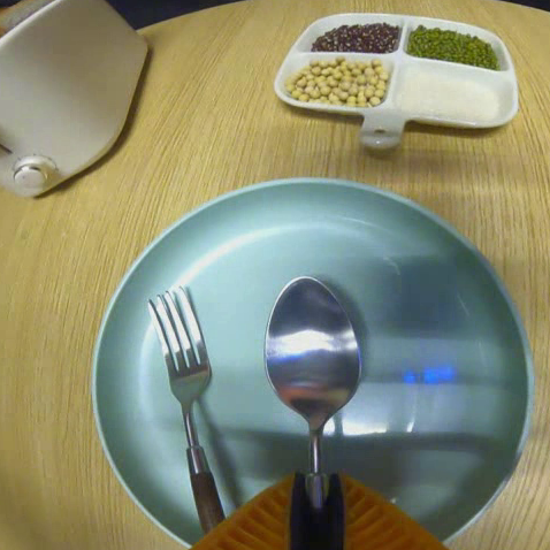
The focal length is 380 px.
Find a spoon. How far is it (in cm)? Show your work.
Position in the image: (312, 350)
Endpoints: (283, 400), (359, 375)
Size in the image = sqrt((359 - 283)^2 + (400 - 375)^2) = 80 px
Physical size: about 3.5 cm
Distance from the camera = focal length * physical size / size in the image = 380 * 3.5 / 80 = 16.6 cm
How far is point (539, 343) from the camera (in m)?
0.168
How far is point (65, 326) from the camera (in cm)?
21.8
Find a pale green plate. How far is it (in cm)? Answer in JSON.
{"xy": [425, 436], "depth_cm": 16.4}
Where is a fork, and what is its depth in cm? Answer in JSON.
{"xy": [174, 315], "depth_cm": 19.1}
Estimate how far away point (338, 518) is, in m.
0.104
